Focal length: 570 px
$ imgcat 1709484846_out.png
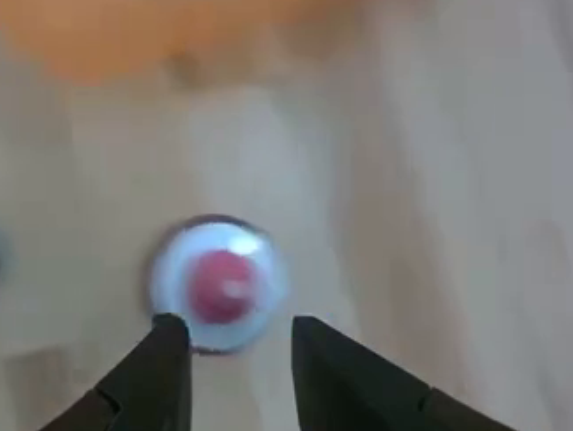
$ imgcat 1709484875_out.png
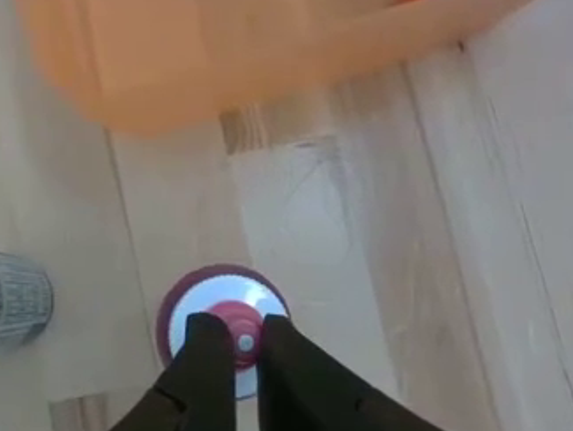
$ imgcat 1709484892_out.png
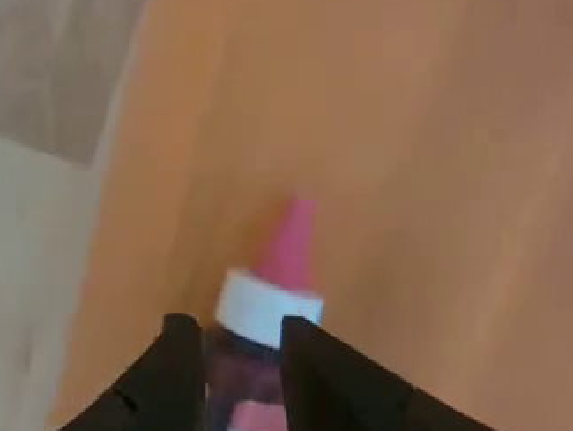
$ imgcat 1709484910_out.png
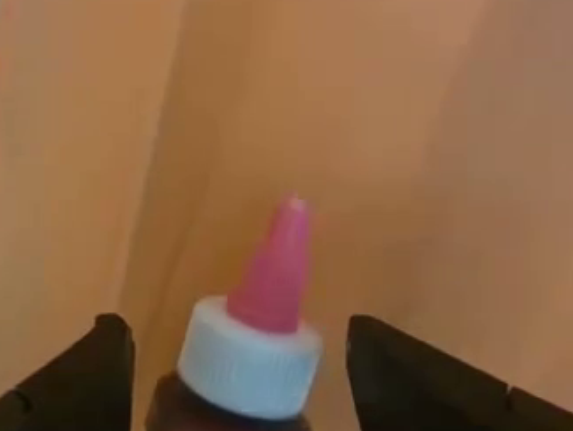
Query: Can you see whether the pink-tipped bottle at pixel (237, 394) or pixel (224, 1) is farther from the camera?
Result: Pixel (224, 1).
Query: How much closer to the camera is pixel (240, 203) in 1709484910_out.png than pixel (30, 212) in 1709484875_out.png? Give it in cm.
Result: 7.8 cm.
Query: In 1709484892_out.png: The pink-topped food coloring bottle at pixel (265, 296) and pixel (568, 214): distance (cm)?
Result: ~9.7 cm.
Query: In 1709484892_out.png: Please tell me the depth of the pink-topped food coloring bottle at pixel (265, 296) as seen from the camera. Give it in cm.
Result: ~14.7 cm.
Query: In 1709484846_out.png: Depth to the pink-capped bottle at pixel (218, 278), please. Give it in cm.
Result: ~20.5 cm.
